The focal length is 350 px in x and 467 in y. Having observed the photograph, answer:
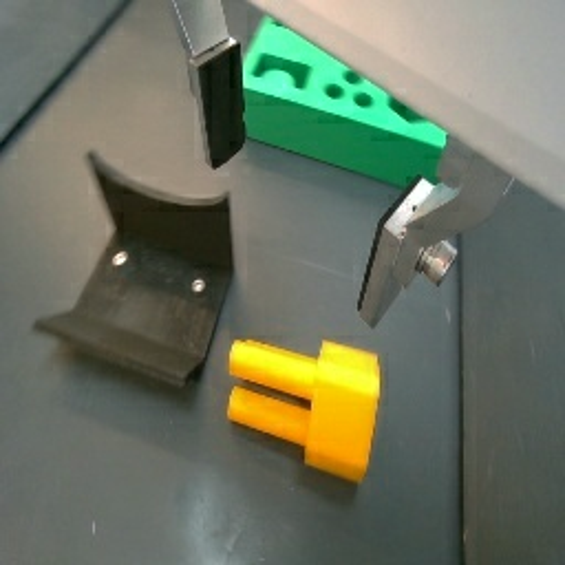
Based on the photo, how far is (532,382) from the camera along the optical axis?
241mm

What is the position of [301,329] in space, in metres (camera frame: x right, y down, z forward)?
(0.022, 0.031, 0.300)

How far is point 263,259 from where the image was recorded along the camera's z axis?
1.085 ft

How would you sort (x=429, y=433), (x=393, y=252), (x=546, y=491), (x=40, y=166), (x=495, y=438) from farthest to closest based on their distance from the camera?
(x=40, y=166) → (x=429, y=433) → (x=495, y=438) → (x=546, y=491) → (x=393, y=252)

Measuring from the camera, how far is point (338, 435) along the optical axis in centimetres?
22.1

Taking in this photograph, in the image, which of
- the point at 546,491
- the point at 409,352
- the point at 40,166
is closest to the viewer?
the point at 546,491

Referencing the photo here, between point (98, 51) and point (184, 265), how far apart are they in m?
0.316

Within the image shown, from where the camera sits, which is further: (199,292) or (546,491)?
(199,292)

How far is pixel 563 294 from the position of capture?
0.252m

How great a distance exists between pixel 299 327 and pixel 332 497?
105mm

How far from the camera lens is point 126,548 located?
225 mm

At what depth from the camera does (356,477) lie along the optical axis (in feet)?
0.744

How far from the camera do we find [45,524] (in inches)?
9.02

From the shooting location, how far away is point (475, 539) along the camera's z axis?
22.5 cm

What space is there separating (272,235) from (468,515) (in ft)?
0.768

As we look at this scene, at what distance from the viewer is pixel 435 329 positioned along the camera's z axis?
0.306 m

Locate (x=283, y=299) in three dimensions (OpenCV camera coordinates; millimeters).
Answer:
(7, 11, 313)

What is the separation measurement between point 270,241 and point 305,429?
149 millimetres

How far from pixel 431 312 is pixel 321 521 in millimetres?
170

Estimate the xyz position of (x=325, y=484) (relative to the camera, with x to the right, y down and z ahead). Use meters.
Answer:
(0.036, 0.110, 0.248)

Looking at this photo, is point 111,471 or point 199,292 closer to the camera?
point 111,471

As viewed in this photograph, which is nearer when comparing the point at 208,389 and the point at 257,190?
the point at 208,389

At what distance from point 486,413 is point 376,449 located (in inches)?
3.31
